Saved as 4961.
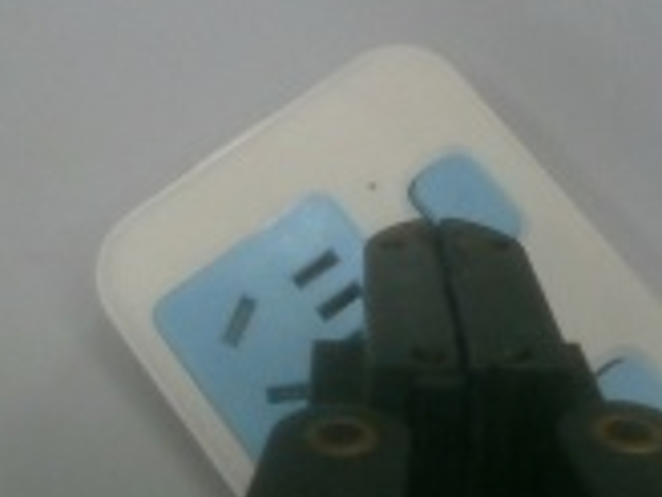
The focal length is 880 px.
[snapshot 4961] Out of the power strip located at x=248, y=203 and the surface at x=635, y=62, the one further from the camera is the surface at x=635, y=62.
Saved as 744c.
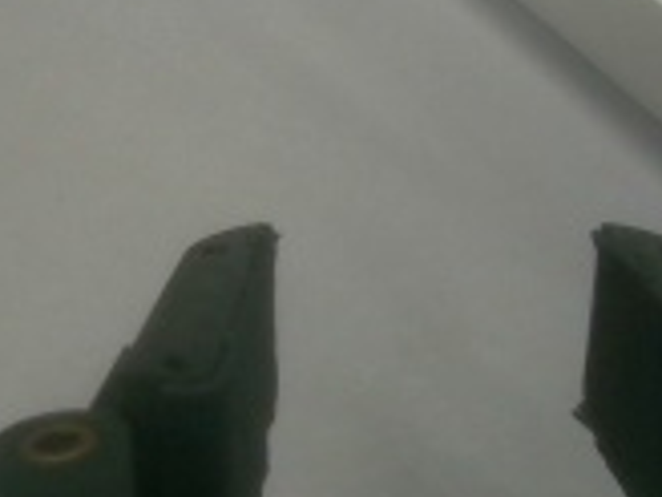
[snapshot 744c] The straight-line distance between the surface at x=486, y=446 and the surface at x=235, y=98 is 8.9 cm.
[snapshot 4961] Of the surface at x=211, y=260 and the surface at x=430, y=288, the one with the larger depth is the surface at x=211, y=260.
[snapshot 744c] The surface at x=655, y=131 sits 17.8 cm from the camera.
